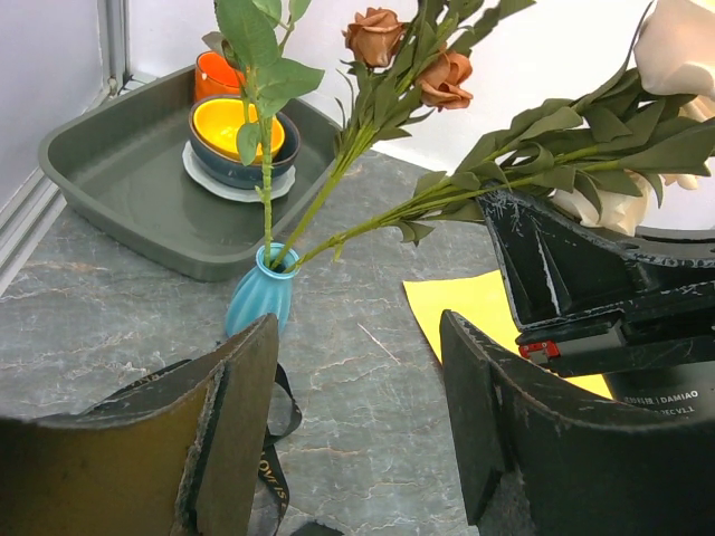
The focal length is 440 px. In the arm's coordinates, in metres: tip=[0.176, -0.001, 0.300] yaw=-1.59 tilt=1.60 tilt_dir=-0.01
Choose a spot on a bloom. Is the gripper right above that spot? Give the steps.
Bloom: pixel (373, 36)
Spot straight below the gripper: (230, 515)
Offset right in the image ≈ 0.006 m
Offset up in the image ≈ 0.237 m
Image right, in the arm's axes = (cos(yaw), sin(yaw)) = (cos(-1.59), sin(-1.59)) = (-0.019, -1.000)
Image up, in the arm's axes = (-sin(yaw), cos(yaw)) = (1.000, -0.019)
Move = offset right · image right + offset up · image up = 0.006 · (-0.019, -1.000) + 0.237 · (1.000, -0.019) = (0.237, -0.011) m
Target = tip + move = (0.176, -0.001) + (0.237, -0.011) = (0.413, -0.012) m
Length of the move = √(0.237² + (-0.011)²) = 0.237 m
Lined up (within 0.02 m)? 0.237 ≥ 0.02, so no
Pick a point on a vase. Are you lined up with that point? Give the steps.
Vase: pixel (264, 290)
Spot straight below the gripper: (230, 515)
Offset right in the image ≈ -0.016 m (measured parallel to the ground, though from here the point appears right of the landing spot)
Offset up in the image ≈ 0.154 m
Image right, in the arm's axes = (cos(yaw), sin(yaw)) = (cos(-1.59), sin(-1.59)) = (-0.019, -1.000)
Image up, in the arm's axes = (-sin(yaw), cos(yaw)) = (1.000, -0.019)
Move = offset right · image right + offset up · image up = -0.016 · (-0.019, -1.000) + 0.154 · (1.000, -0.019) = (0.154, 0.013) m
Target = tip + move = (0.176, -0.001) + (0.154, 0.013) = (0.330, 0.012) m
Length of the move = √(0.154² + 0.013²) = 0.155 m
Lined up (within 0.02 m)? 0.155 ≥ 0.02, so no
